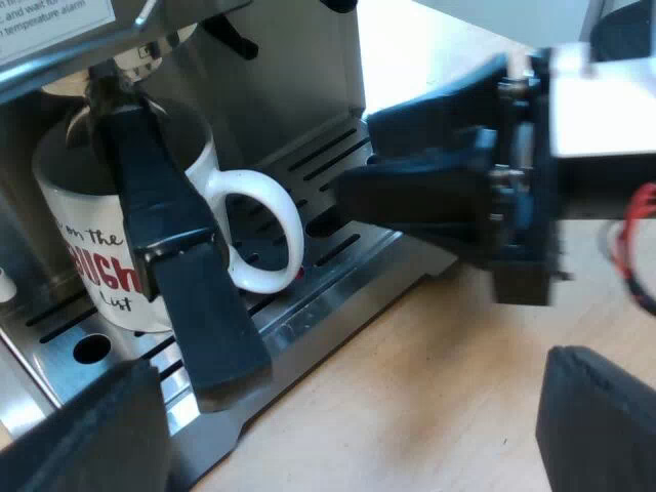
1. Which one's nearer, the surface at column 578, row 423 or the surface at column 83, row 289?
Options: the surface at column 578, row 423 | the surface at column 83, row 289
the surface at column 578, row 423
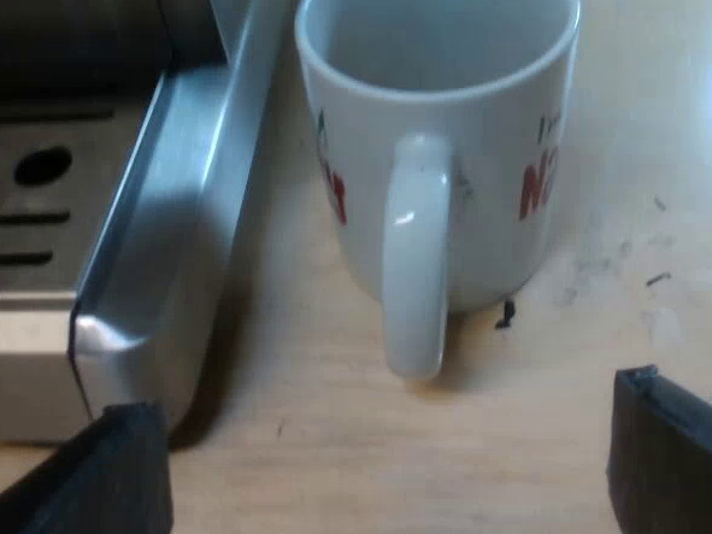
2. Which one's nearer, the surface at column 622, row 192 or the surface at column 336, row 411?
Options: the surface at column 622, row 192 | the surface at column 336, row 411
the surface at column 336, row 411
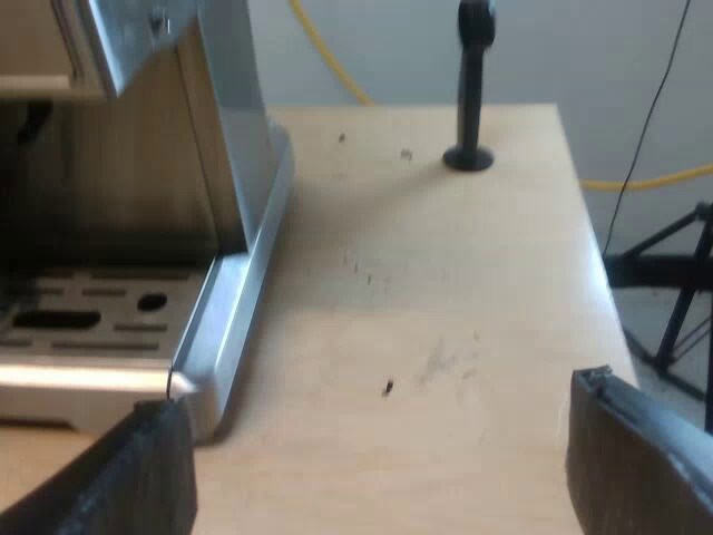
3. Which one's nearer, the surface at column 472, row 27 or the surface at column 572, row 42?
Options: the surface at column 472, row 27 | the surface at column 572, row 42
the surface at column 472, row 27
